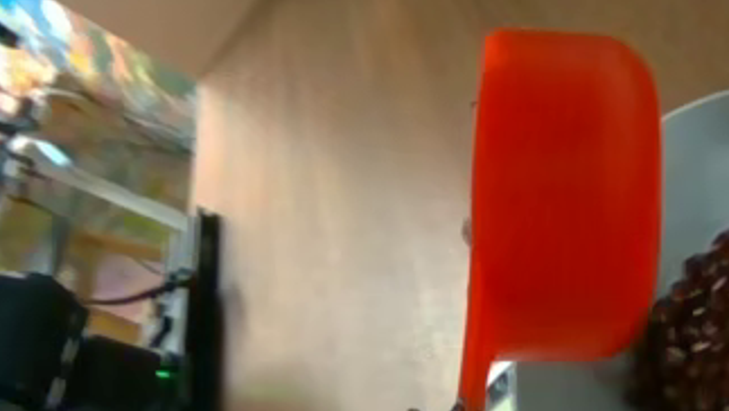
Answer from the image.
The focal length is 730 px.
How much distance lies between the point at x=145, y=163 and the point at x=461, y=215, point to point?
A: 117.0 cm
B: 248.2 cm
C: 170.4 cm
B
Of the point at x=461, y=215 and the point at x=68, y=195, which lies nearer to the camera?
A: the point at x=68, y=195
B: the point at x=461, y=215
B
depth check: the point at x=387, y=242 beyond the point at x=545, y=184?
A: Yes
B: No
A
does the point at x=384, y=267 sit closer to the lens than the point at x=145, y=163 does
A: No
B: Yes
B
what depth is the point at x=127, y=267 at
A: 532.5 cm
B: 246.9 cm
B
